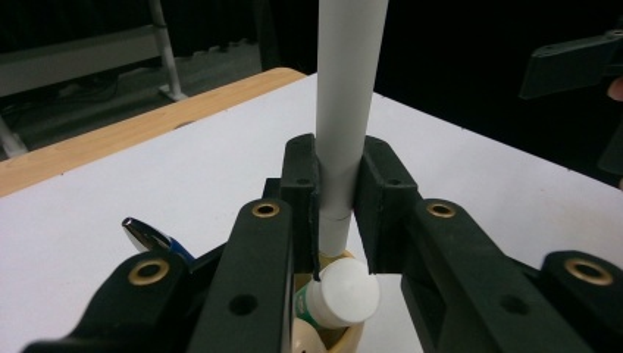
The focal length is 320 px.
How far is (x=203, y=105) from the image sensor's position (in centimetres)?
48.0

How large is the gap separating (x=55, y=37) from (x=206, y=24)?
0.90 metres

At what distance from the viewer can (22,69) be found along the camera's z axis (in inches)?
50.64

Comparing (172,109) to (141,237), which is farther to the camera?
(172,109)

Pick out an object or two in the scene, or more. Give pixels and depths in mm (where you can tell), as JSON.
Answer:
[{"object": "pen", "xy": [341, 147]}, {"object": "white-capped green tube", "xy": [341, 289], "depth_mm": 128}]

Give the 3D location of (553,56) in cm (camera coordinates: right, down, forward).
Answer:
(11.8, -5.9, 15.4)

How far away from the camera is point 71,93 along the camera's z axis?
1772 millimetres

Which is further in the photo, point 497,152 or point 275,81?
point 275,81

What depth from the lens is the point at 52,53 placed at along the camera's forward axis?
133.4 cm

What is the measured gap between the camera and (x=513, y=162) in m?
0.37

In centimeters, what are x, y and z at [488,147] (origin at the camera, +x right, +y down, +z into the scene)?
(21.8, -3.6, 39.1)

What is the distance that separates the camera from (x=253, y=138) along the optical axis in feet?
1.27

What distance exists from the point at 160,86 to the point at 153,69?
0.910 ft

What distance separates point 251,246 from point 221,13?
2.56 metres

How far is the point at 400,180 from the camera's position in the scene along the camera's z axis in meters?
0.08

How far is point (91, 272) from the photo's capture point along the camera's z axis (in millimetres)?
241

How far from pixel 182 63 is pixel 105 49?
749mm

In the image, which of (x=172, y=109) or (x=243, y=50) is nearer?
(x=172, y=109)
